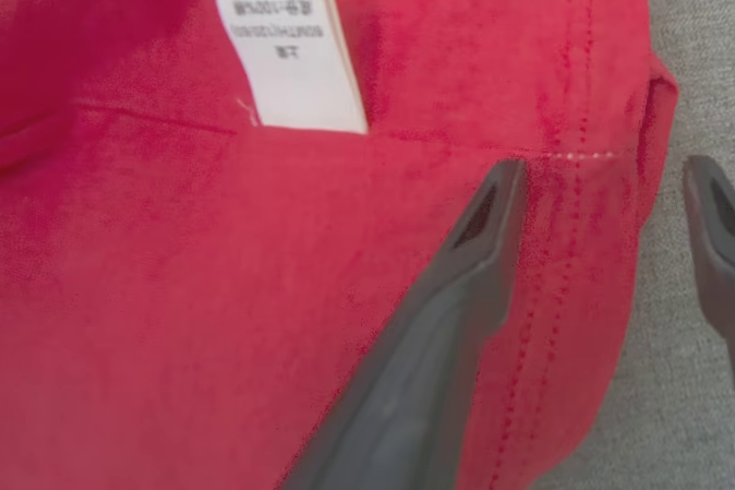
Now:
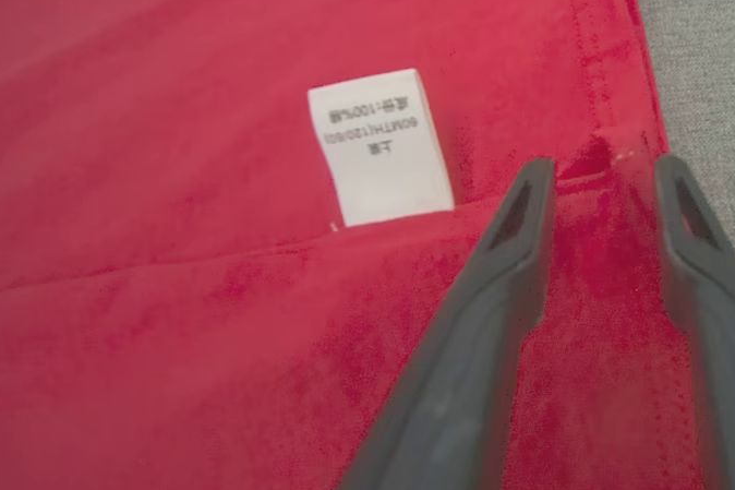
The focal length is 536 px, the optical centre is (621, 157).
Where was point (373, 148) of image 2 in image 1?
moved
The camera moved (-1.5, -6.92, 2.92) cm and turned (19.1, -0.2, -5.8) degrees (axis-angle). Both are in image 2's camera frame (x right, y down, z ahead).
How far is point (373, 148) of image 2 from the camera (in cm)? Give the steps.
Same point in image 1: it moved, so can't triangulate
Depth ~ 13.0 cm
